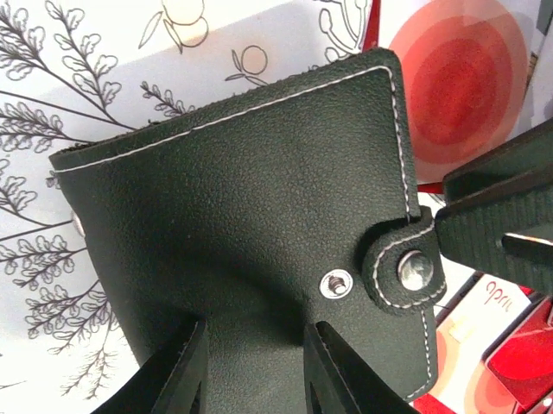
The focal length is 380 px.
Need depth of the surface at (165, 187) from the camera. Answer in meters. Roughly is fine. 0.08 m
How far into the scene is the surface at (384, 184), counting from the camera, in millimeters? 90 mm
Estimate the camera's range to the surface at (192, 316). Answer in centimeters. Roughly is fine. 9 cm
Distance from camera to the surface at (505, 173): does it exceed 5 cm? yes
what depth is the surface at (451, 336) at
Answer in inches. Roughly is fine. 6 in
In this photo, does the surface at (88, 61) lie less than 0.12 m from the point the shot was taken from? yes
